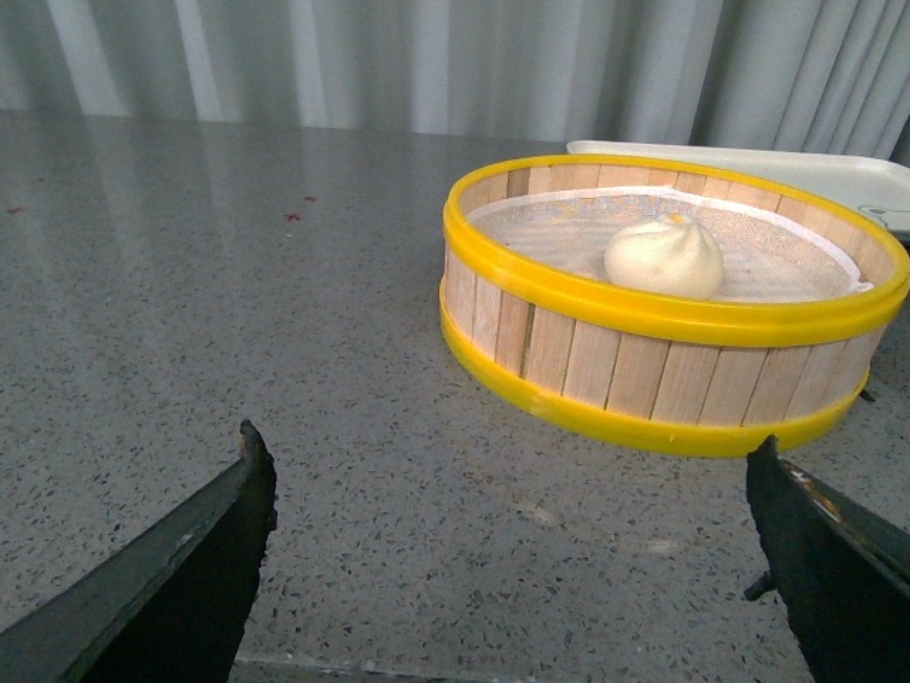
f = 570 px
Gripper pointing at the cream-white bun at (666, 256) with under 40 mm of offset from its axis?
No.

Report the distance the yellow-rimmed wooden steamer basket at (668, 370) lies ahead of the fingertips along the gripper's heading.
About 100 mm.

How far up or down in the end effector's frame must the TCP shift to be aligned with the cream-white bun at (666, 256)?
Down 25 mm.

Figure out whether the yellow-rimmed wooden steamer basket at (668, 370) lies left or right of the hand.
Right.

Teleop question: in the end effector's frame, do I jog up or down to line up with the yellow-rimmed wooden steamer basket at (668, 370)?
Down.

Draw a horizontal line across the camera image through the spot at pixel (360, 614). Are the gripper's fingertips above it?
Yes.

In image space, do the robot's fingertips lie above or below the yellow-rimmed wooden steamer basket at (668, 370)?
Below.

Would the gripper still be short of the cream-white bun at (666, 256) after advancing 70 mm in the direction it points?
Yes.

